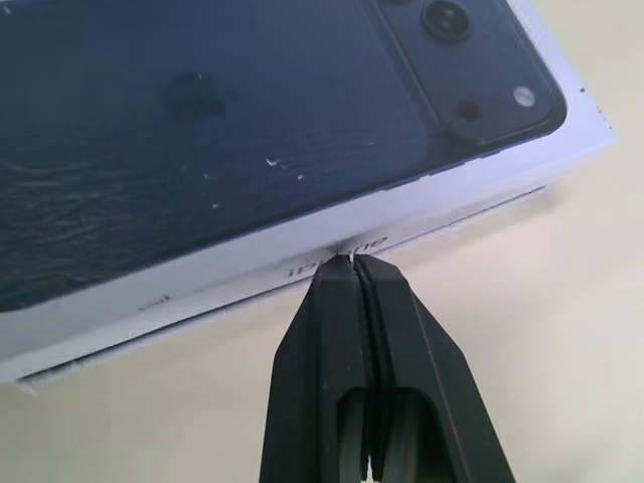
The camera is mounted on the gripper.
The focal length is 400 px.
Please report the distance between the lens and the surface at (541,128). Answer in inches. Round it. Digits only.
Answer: 4
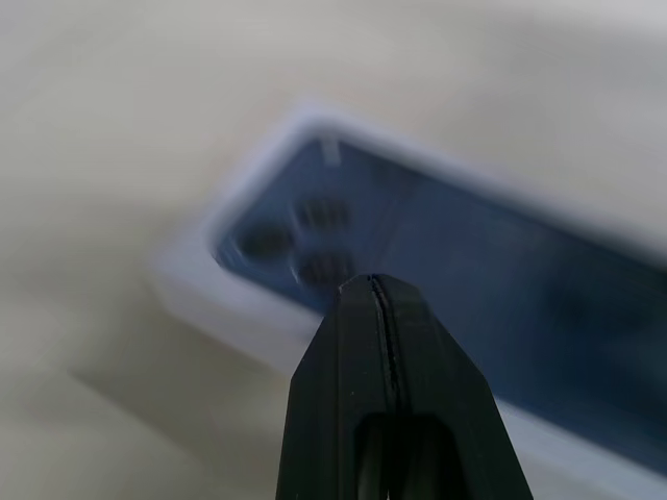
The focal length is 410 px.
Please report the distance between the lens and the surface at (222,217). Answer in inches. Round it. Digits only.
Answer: 5
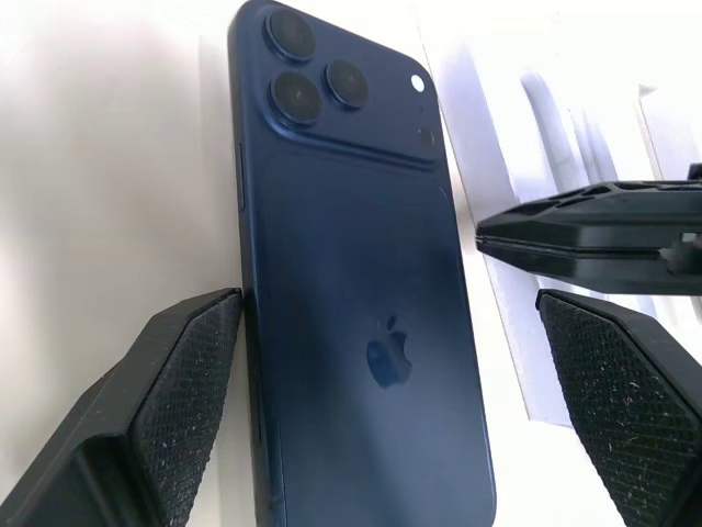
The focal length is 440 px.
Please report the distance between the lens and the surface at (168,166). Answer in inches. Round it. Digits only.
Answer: 4
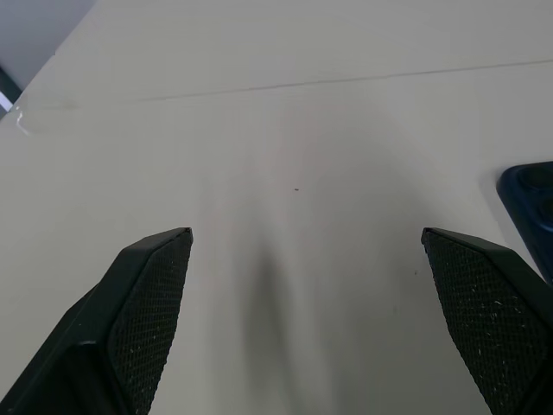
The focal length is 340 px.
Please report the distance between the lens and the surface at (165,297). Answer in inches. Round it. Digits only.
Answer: 3
